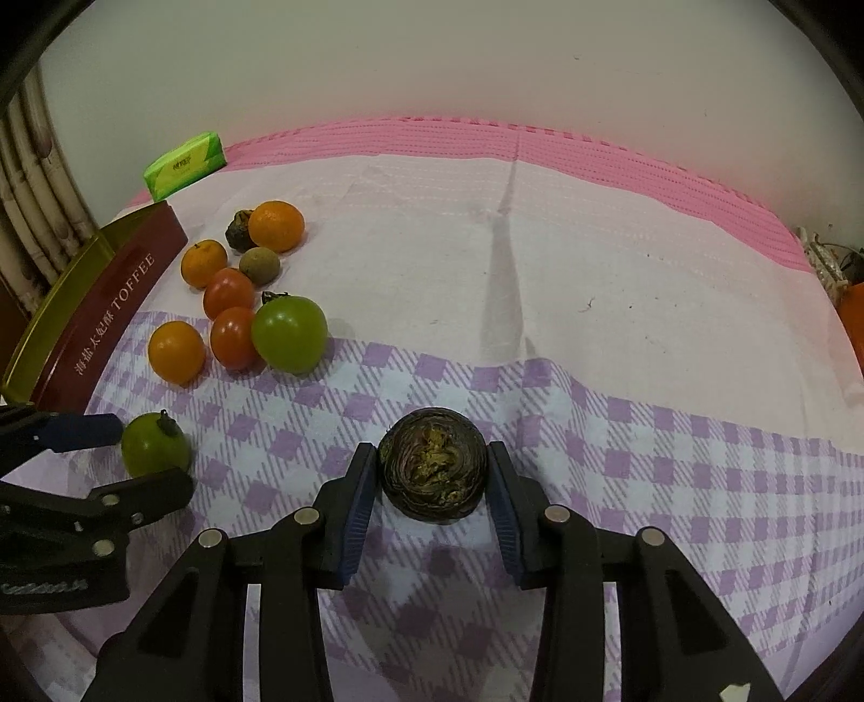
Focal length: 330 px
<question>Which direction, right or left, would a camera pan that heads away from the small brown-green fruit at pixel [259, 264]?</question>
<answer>right</answer>
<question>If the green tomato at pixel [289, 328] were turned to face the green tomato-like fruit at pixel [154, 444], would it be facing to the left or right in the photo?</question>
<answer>left</answer>
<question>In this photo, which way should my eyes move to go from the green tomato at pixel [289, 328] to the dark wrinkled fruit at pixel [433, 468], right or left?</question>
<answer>right</answer>
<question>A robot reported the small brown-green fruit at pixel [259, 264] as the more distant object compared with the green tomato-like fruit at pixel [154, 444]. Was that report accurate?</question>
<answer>yes</answer>
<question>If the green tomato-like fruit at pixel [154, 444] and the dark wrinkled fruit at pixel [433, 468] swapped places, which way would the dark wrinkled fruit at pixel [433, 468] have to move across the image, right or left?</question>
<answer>left</answer>
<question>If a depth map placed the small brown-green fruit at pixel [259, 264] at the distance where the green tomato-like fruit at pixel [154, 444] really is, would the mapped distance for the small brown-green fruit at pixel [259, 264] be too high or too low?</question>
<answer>too low</answer>
